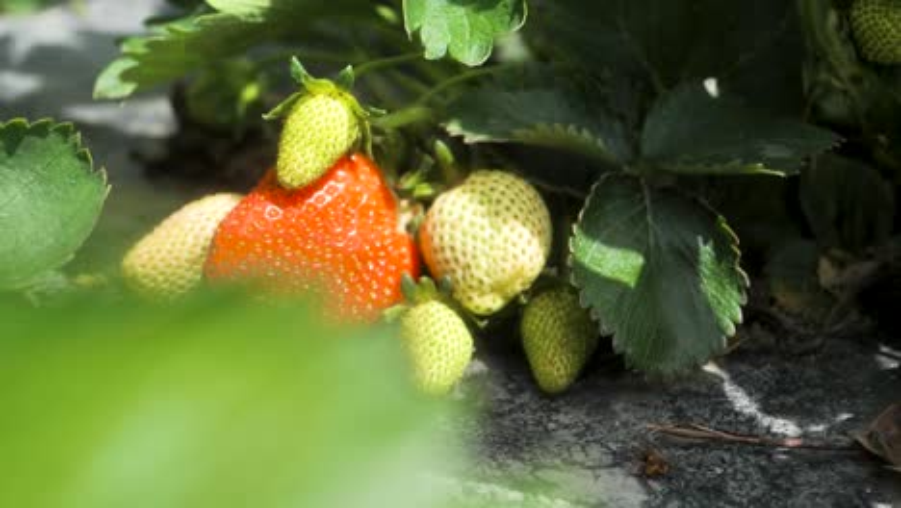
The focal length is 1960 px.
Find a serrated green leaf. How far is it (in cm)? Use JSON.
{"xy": [657, 274], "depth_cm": 40.0}
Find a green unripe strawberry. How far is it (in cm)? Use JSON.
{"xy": [488, 239], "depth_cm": 40.9}
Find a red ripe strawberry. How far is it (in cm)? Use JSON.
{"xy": [320, 241], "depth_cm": 41.0}
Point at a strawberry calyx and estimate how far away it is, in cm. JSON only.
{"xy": [330, 91], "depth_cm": 41.0}
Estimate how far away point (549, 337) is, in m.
0.406
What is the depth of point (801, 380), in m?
0.415
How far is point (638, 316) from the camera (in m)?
0.394
